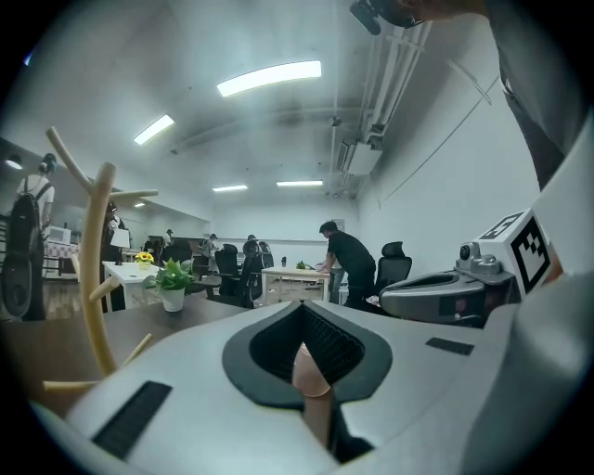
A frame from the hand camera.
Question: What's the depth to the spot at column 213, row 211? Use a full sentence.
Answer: The camera sees the spot at column 213, row 211 at a depth of 5.35 m.

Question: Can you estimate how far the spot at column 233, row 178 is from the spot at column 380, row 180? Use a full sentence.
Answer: Going straight from the spot at column 380, row 180 to the spot at column 233, row 178 covers 4.34 m.

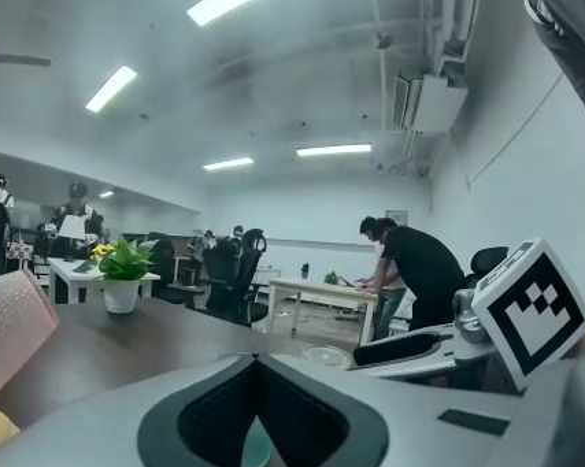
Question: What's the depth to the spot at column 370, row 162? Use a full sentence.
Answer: The camera sees the spot at column 370, row 162 at a depth of 4.38 m.

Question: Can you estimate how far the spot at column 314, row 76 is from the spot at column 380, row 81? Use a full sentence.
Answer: Going straight from the spot at column 380, row 81 to the spot at column 314, row 76 covers 0.90 m.

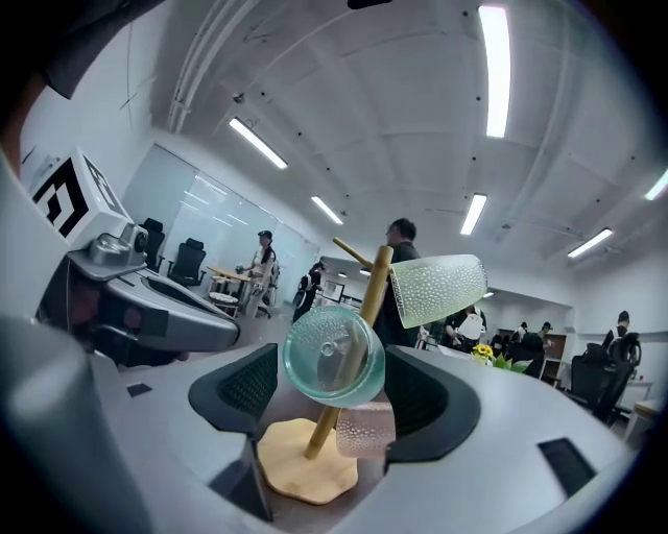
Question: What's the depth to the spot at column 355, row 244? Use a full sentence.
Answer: The camera sees the spot at column 355, row 244 at a depth of 5.06 m.

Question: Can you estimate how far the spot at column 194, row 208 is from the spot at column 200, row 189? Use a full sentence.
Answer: Going straight from the spot at column 200, row 189 to the spot at column 194, row 208 covers 0.41 m.

